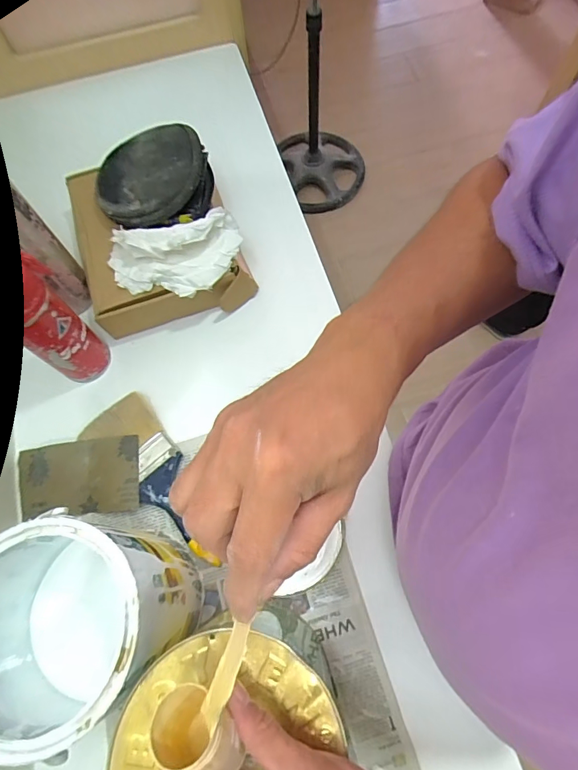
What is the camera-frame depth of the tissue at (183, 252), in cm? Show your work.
Edge pixels: (109, 267), (242, 238)
Actual size parallel to the image plane: about 18.7 cm
Size in the image = sqrt((242 - 109)^2 + (267 - 238)^2) = 136 px
Focal length: about 430 px
Distance = focal length * actual size / size in the image = 430 * 18.7 / 136 = 59.1 cm
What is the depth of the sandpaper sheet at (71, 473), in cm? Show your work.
Edge pixels: (18, 483), (139, 473)
Actual size parallel to the image plane: about 15.8 cm
Size in the image = sqrt((139 - 18)^2 + (483 - 473)^2) = 121 px
Distance = focal length * actual size / size in the image = 430 * 15.8 / 121 = 56.1 cm
